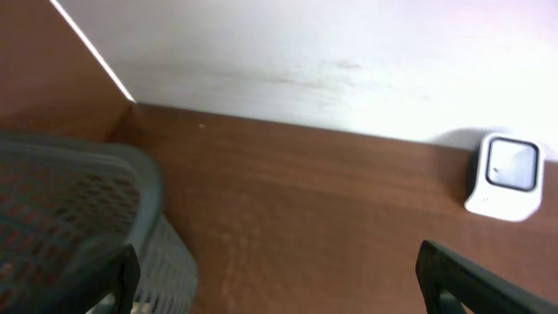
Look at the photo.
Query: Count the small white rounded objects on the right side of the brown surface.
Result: One
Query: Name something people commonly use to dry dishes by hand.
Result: A tea towel
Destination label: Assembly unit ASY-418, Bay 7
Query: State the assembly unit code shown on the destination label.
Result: The assembly unit code is ASY-418.
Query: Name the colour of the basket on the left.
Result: Grey
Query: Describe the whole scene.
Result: A brown surface fills most of the view, with a plain white area behind it. A grey basket with openings in its sides is on the left, and a small white rounded object with a dark-outlined square is on the right. Dark gripper parts show along the bottom edge.
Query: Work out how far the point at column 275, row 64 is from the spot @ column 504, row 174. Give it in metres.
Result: about 0.430 m
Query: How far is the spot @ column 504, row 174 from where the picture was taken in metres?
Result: about 0.458 m
